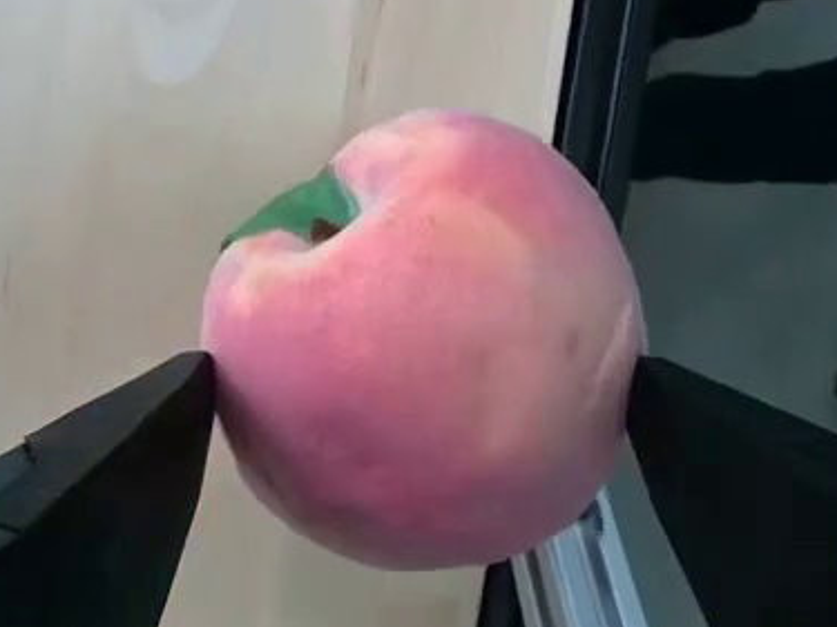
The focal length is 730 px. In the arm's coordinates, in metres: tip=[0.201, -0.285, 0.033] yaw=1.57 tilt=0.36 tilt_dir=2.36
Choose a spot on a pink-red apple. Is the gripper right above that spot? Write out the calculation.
Pink-red apple: at (420, 335)
Going straight down, the gripper lands at: (435, 390)
Offset right in the picture ≈ -0.008 m
Offset up in the picture ≈ 0.012 m
Picture right, in the arm's axes = (cos(yaw), sin(yaw)) = (cos(1.57), sin(1.57)) = (0.001, 1.000)
Picture up, in the arm's axes = (-sin(yaw), cos(yaw)) = (-1.000, 0.001)
Move = offset right × picture right + offset up × picture up = -0.008 × (0.001, 1.000) + 0.012 × (-1.000, 0.001) = (-0.012, -0.008) m
Target = tip + move = (0.201, -0.285) + (-0.012, -0.008) = (0.189, -0.293) m
Length of the move = √((-0.012)² + (-0.008)²) = 0.014 m
Lined up (within 0.02 m)? 0.014 < 0.02, so yes
